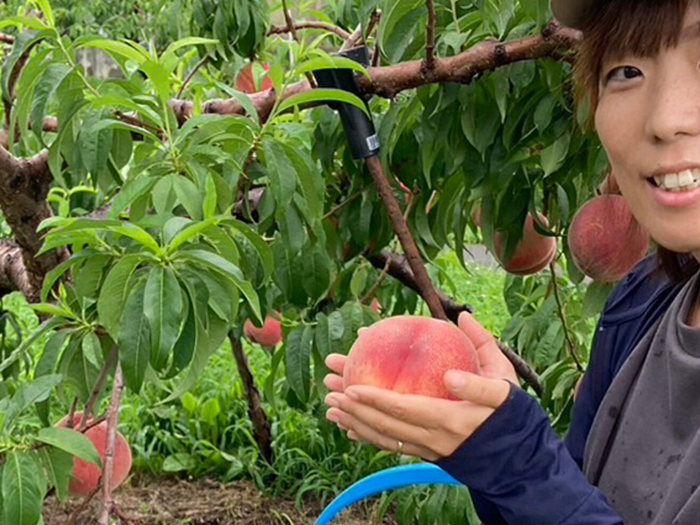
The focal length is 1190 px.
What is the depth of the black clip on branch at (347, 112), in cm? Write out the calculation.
Edges: (347, 50), (359, 159)
Actual size ≈ 13.1 cm
Size in pixels = √((359 − 347)² + (159 − 50)²) = 110 px
Distance = focal length × actual size ÷ size in pixels = 1190 × 13.1 ÷ 110 = 141.7 cm
